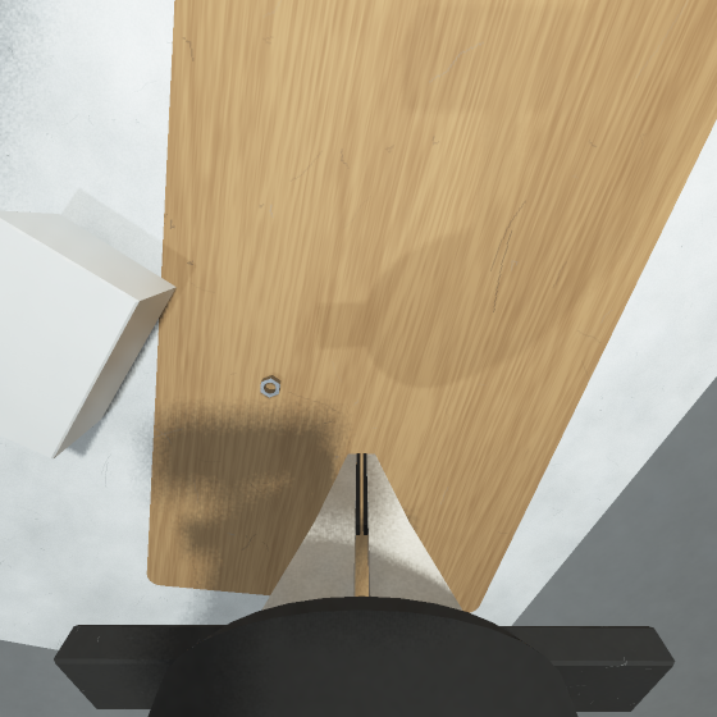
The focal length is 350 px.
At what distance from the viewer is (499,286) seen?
18.0cm

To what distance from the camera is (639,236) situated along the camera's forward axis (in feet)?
0.58

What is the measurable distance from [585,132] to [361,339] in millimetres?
138

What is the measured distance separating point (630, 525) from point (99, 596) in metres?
1.52

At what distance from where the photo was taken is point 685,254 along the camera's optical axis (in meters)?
0.18

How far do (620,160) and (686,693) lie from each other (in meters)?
2.53

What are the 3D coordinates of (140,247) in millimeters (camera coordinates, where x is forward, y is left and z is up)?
(162, 100, 51)

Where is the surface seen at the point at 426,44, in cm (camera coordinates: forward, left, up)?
(14.3, -2.8, 12.7)

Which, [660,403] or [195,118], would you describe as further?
[660,403]

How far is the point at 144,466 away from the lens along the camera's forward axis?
0.661 feet

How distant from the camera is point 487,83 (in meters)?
0.15

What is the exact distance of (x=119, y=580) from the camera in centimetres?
22.9

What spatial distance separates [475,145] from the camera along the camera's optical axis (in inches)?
6.17

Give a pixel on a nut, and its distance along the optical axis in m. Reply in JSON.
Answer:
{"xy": [268, 391], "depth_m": 0.187}

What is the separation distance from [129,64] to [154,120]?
20mm

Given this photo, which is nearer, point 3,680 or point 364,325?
point 364,325

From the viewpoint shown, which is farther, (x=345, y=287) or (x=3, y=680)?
(x=3, y=680)

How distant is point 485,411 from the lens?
0.20 m

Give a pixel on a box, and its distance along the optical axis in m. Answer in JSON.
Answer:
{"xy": [67, 327], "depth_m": 0.136}
